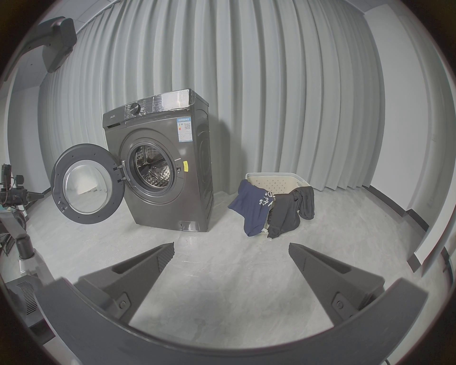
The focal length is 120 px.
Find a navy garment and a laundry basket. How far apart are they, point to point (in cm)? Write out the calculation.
Navy garment: at (252, 203), depth ≈ 62.4 cm
Laundry basket: at (277, 183), depth ≈ 87.2 cm
Gap in the image plane ≈ 26.1 cm
Depth gap = 87.2 − 62.4 = 24.8 cm
Straight-line distance = √(gap in the image plane² + depth gap²) = √(26.1² + 24.8²) = 36.0 cm
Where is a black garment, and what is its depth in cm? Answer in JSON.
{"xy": [284, 219], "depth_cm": 64.5}
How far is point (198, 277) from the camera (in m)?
0.529
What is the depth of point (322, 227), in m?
0.782
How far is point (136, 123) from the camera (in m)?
0.499
